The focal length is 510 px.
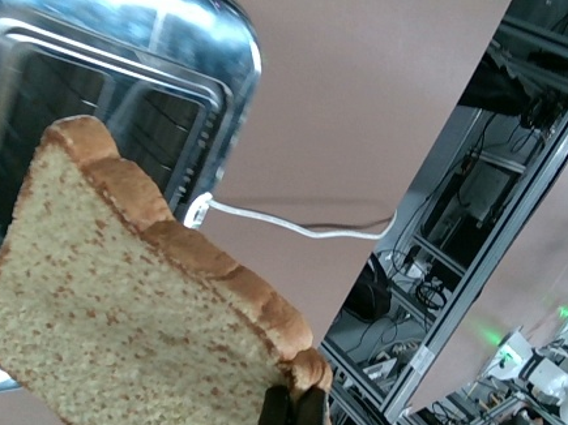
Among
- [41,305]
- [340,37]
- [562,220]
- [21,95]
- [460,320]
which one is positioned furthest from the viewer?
[562,220]

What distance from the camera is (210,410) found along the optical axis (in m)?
0.16

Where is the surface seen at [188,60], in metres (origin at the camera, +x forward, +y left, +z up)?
(0.246, 0.044, 0.072)

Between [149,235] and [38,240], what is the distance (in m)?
0.04

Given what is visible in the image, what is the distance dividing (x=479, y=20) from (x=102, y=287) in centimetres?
65.8

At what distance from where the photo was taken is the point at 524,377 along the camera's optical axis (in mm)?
1820

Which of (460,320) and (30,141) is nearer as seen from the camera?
(30,141)

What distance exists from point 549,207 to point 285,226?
1.00 metres

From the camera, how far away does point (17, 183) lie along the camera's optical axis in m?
0.23

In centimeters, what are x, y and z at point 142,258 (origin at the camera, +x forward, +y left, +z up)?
(16.4, 4.4, -1.5)

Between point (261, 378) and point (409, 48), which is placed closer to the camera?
point (261, 378)

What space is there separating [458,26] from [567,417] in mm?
1603

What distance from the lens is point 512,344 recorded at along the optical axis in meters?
1.84

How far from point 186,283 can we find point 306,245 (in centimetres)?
55.2

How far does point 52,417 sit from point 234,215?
0.31 metres

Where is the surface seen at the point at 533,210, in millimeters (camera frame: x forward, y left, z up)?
(1264, -650, 6)

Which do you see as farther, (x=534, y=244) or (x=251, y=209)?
(x=534, y=244)

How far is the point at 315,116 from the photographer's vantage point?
1.911 ft

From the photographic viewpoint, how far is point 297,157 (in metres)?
0.60

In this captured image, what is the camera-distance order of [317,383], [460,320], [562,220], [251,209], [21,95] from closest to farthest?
[317,383] → [21,95] → [251,209] → [460,320] → [562,220]

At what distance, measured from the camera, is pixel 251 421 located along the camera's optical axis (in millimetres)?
155

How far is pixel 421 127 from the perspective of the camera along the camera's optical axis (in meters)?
0.72

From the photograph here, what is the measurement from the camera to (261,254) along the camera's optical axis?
2.156ft
